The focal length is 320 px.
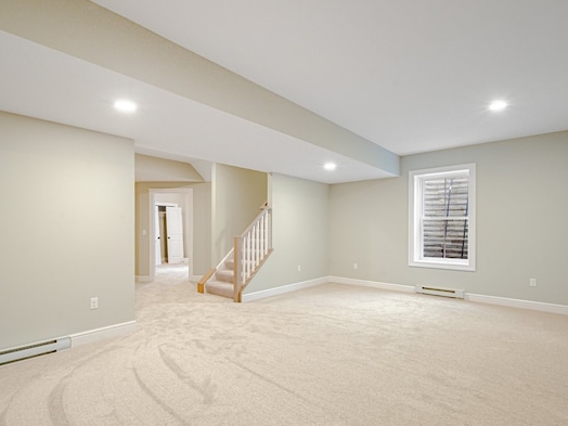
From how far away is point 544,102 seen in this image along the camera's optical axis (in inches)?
137

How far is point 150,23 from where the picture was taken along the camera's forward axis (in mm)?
1983

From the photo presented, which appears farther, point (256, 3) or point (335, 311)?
point (335, 311)

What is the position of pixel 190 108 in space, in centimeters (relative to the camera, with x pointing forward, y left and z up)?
(254, 77, 86)

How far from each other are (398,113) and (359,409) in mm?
3024

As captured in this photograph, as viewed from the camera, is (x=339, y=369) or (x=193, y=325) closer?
(x=339, y=369)

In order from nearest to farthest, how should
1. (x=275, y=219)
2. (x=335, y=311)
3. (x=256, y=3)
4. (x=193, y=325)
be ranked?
(x=256, y=3), (x=193, y=325), (x=335, y=311), (x=275, y=219)

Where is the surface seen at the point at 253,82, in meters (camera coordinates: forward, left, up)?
(2.89, 0.29, 1.20)

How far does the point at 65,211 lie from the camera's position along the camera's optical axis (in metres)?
2.91

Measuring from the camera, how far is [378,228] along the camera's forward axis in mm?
6271

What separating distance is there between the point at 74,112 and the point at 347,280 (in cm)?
558

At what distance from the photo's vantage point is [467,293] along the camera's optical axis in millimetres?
5288

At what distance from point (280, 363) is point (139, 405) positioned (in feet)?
3.77

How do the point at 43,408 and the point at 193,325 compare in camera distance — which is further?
the point at 193,325

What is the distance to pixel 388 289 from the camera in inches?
238

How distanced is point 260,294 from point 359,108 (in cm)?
325

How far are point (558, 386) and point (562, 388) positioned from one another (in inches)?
1.2

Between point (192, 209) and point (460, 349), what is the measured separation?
5.33 meters

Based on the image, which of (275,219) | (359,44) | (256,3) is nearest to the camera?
(256,3)

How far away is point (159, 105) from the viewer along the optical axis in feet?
8.08

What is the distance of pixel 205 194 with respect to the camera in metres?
6.78

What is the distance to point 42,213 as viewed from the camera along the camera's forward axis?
2763 millimetres

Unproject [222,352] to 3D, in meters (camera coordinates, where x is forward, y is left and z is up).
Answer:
(2.91, 0.57, -1.29)
